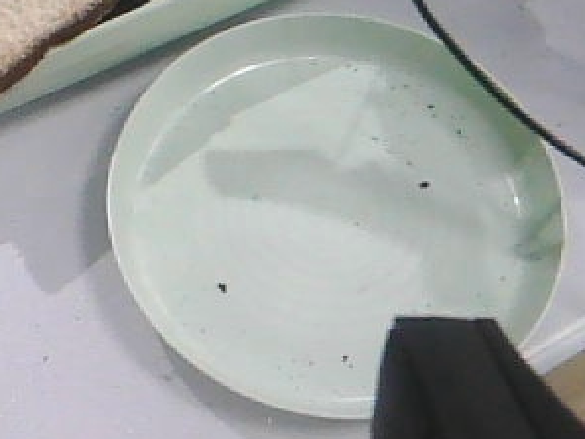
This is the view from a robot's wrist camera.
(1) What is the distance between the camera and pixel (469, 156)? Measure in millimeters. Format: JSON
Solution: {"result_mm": 441}
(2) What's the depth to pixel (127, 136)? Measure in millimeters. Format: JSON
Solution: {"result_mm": 409}
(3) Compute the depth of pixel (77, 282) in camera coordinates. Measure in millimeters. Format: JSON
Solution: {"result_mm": 401}
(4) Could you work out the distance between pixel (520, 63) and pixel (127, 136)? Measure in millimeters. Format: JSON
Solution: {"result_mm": 191}
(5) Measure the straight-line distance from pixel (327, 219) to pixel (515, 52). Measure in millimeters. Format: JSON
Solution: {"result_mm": 130}
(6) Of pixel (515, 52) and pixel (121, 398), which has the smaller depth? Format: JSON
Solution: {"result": "pixel (121, 398)"}
